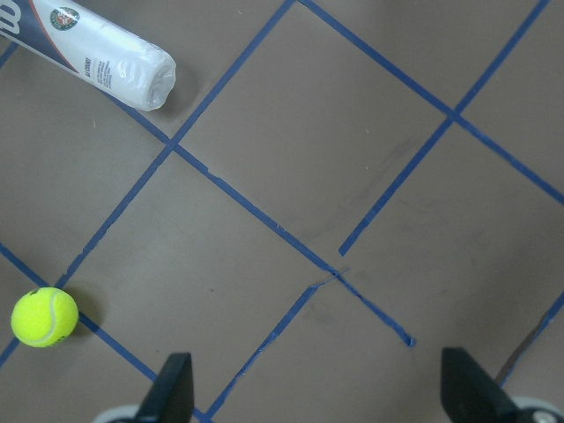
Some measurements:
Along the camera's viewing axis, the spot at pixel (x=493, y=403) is 110mm out.
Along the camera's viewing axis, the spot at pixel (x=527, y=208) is 484mm out.
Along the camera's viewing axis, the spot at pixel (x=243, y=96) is 500mm out.
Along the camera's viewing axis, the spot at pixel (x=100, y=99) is 509mm out.
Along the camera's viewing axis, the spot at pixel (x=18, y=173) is 509mm out.
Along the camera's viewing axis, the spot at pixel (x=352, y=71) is 495mm out.
